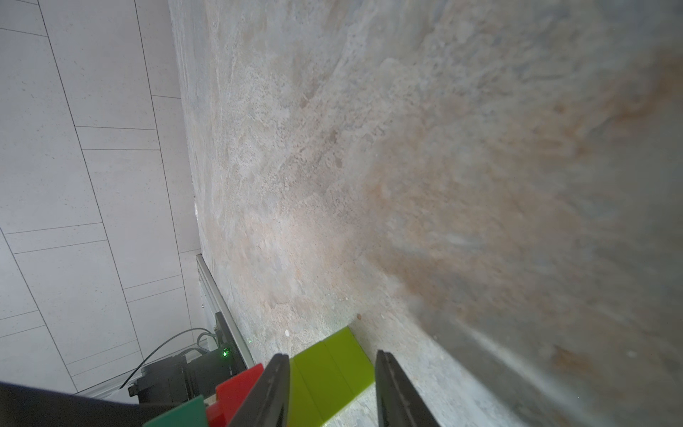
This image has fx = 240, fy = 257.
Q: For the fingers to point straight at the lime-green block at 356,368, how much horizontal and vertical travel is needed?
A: Right: 1.3 centimetres, down: 3.6 centimetres.
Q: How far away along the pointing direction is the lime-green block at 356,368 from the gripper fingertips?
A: 2.2 centimetres.
